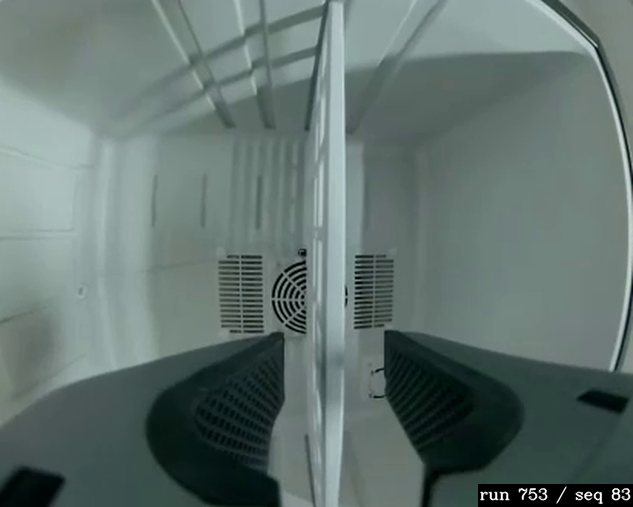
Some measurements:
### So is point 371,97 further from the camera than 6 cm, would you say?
Yes.

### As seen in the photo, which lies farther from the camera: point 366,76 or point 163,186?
Point 163,186.

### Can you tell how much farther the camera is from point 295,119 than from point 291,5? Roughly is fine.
12 cm.

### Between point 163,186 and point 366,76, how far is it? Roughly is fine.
23 cm.

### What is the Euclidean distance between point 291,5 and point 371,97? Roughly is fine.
9 cm.

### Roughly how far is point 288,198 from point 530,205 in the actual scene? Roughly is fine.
22 cm.

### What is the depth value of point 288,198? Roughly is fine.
24 cm.

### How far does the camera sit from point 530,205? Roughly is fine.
12 cm.

